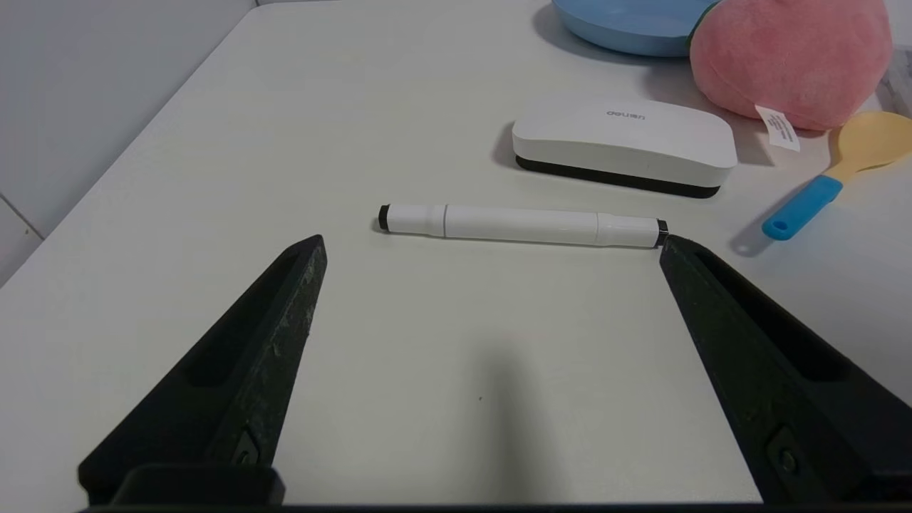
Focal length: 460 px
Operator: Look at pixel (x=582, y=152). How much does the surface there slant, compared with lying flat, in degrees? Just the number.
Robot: 86
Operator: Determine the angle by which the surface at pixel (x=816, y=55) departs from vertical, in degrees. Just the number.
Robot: 32
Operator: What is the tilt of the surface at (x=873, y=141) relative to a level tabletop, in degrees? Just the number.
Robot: 15
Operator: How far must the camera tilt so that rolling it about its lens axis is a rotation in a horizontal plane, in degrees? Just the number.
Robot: 44
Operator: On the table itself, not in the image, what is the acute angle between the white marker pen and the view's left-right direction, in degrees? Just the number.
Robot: 7
